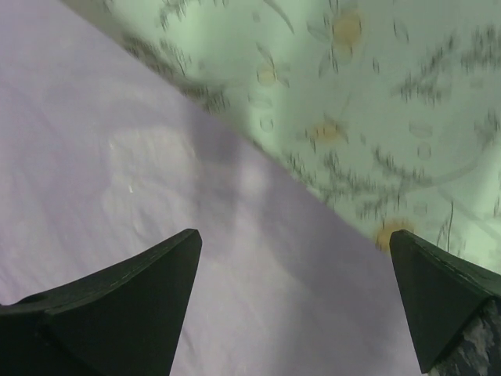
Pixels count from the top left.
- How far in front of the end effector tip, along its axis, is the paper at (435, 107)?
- 52 millimeters
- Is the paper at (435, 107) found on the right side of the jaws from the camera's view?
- yes
